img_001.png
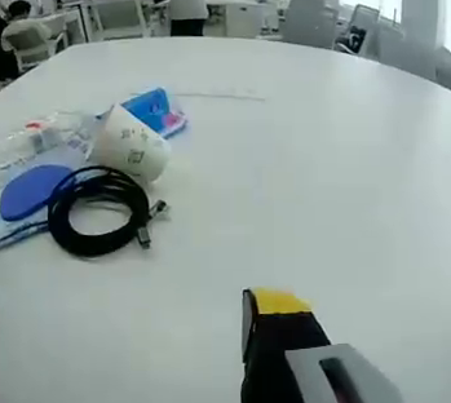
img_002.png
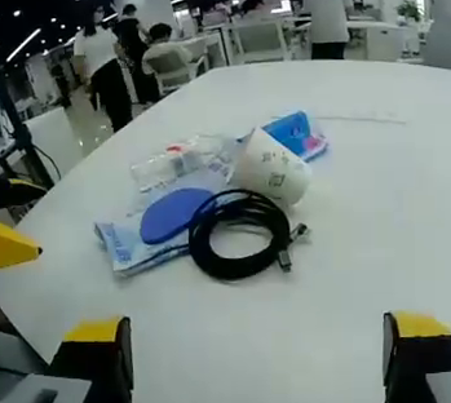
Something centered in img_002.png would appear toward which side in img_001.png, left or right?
left

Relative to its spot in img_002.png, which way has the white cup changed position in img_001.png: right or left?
left

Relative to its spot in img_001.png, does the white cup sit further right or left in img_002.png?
right

